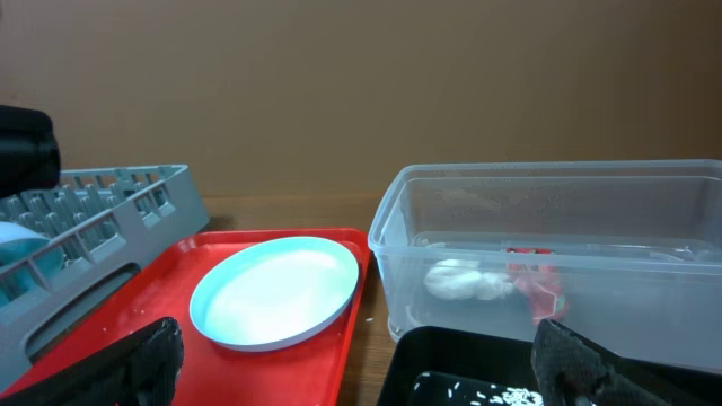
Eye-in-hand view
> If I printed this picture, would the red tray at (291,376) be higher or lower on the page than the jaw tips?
Lower
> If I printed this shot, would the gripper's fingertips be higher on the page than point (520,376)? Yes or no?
Yes
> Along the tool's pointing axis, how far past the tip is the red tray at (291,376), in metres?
0.147 m
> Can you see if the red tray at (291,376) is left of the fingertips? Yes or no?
Yes
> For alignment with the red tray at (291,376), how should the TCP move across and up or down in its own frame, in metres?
0.057 m left; 0.191 m down
